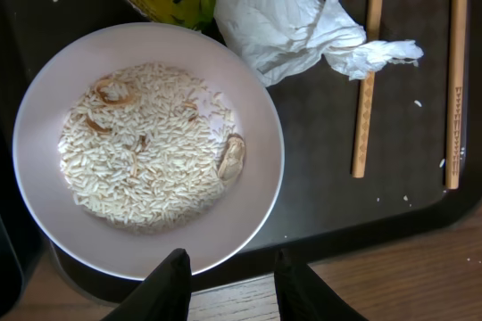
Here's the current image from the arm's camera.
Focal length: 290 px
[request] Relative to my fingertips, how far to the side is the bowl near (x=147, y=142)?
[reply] Left by 0.045 metres
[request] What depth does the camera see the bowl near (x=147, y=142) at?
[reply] 0.161 metres
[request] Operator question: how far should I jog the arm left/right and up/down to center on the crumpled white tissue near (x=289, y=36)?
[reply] Right by 0.032 metres, up by 0.064 metres
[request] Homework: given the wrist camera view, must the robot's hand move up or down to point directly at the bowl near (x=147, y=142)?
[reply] Up
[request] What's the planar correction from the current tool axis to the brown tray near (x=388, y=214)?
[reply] Right by 0.116 metres, down by 0.055 metres
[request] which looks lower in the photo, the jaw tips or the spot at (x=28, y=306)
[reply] The spot at (x=28, y=306)
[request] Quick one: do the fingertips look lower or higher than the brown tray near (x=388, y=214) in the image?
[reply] Lower
